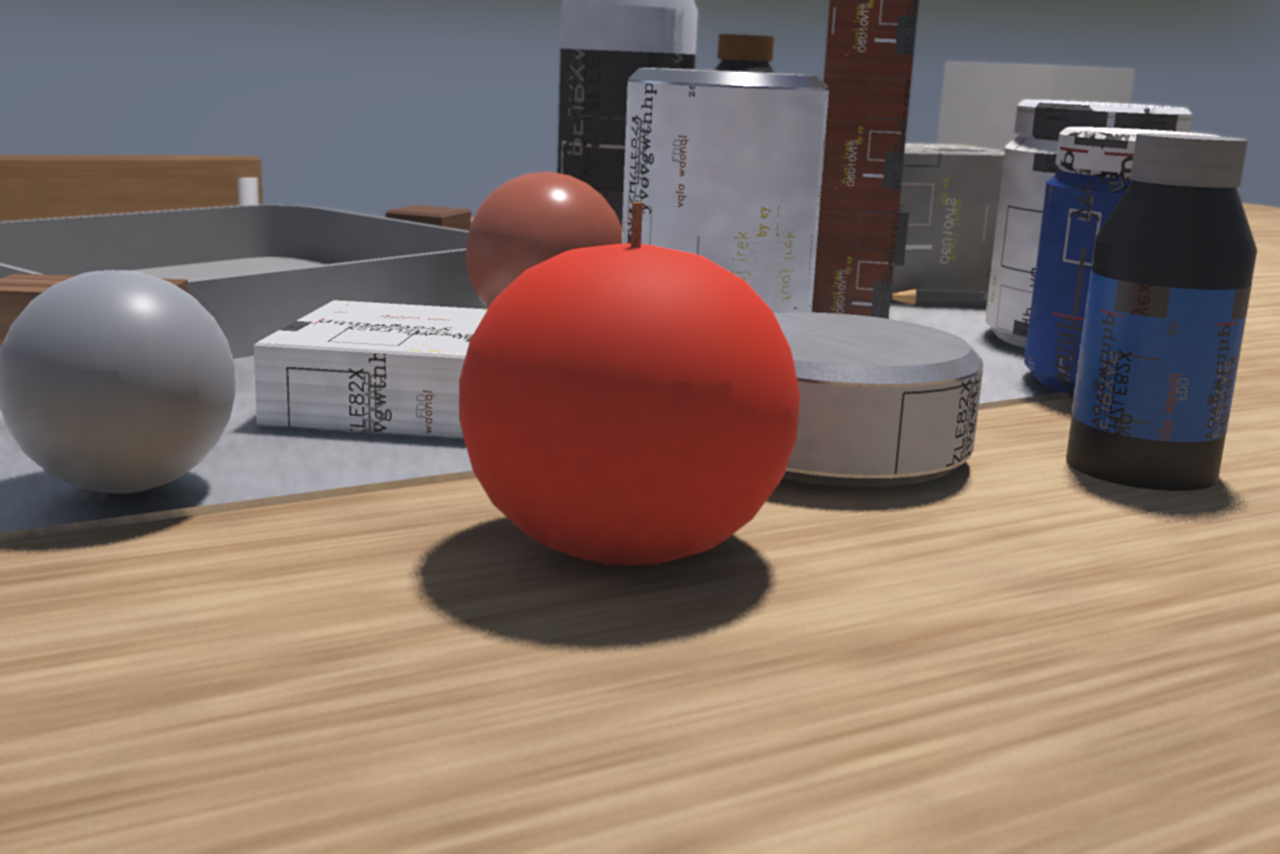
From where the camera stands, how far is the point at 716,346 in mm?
277

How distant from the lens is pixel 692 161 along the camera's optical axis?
1.503 ft

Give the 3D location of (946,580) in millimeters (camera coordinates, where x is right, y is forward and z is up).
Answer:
(72, 309, -36)

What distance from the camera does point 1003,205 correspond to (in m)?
0.565

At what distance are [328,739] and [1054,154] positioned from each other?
415mm

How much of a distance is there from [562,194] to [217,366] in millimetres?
221

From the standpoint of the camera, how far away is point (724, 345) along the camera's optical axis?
0.278 m

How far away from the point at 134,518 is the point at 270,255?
0.400m

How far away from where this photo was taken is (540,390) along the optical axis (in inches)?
10.82

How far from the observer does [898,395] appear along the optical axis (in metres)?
0.357

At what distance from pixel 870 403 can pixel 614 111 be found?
0.898 ft

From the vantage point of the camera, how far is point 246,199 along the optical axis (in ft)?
5.973

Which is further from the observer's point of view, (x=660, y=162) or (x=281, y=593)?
(x=660, y=162)

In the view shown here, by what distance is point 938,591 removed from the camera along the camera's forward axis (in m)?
0.302

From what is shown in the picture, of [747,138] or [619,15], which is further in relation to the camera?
[619,15]

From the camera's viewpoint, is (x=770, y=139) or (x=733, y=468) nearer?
(x=733, y=468)

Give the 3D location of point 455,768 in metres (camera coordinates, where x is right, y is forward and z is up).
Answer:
(-0.031, 0.219, -0.057)
